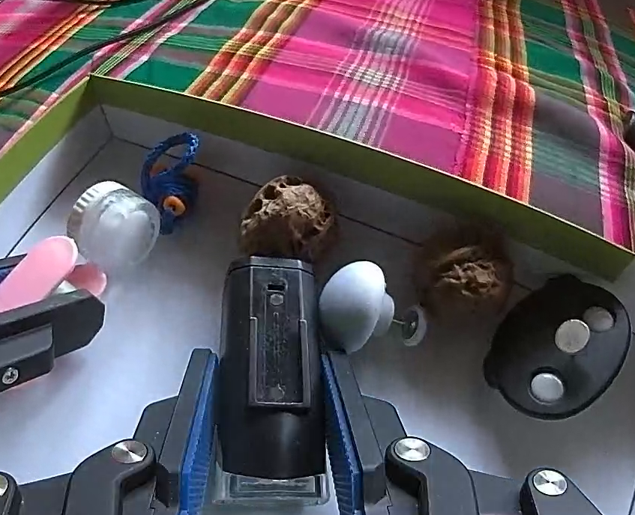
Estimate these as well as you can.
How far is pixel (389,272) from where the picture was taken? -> 148 millimetres
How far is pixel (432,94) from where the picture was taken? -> 203 millimetres
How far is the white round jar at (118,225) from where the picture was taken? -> 127 millimetres
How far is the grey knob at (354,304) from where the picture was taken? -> 118 millimetres
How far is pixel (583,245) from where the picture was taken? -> 124 millimetres
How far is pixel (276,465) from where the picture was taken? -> 95 millimetres
